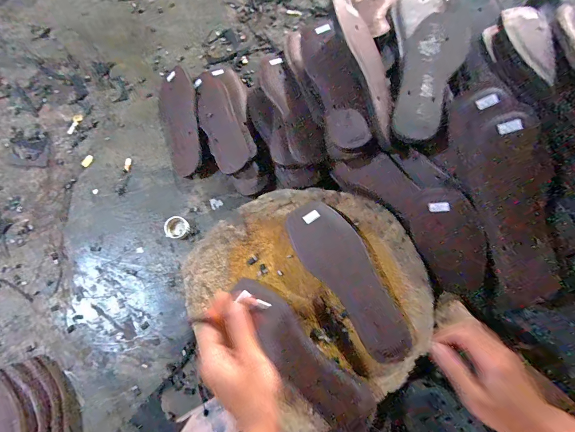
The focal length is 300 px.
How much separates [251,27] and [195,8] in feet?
0.500

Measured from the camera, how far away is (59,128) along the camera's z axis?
0.665 meters

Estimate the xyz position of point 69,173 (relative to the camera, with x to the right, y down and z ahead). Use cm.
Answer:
(-45.6, -8.9, 62.2)

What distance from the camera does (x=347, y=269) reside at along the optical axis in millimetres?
475

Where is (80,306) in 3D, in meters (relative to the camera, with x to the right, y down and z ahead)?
(-0.371, 0.163, 0.533)

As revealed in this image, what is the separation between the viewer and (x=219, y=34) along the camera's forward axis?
0.709m

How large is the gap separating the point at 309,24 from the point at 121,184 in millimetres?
578

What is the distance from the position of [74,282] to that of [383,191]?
572 mm

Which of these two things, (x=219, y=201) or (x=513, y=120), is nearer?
(x=513, y=120)

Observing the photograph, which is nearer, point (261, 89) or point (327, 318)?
point (327, 318)

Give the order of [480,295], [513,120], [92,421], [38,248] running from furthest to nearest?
[38,248] > [92,421] > [480,295] > [513,120]

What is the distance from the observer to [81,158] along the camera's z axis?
0.634 meters

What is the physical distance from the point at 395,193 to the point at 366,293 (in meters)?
0.163

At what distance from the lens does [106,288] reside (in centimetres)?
54.1

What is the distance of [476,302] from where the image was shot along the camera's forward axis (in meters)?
0.415

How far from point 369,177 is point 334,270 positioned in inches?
6.24

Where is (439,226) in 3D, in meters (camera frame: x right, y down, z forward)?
(0.224, 0.015, 0.438)

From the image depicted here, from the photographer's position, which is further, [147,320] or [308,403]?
[147,320]

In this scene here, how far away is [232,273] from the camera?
0.478 metres

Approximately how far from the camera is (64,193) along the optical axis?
0.604 meters

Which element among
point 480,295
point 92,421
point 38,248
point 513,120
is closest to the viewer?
point 513,120

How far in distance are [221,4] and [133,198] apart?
53.3 cm

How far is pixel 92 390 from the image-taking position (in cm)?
48.9
